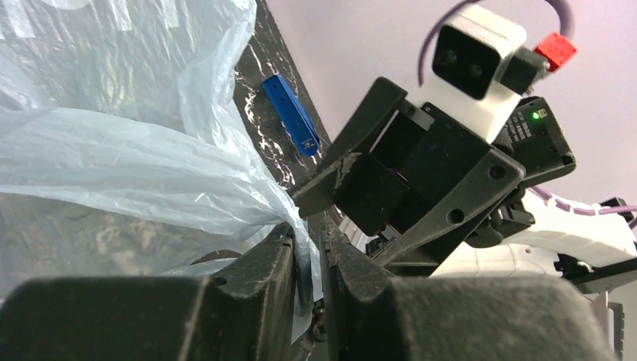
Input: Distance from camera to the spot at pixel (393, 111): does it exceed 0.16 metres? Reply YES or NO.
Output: YES
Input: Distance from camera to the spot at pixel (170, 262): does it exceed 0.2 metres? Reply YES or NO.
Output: YES
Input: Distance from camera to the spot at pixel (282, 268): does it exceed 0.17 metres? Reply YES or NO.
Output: NO
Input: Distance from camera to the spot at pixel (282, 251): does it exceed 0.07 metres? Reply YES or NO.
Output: YES
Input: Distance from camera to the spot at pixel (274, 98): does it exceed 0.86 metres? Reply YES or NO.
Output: NO
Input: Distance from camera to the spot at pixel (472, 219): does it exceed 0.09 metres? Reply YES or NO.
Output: YES
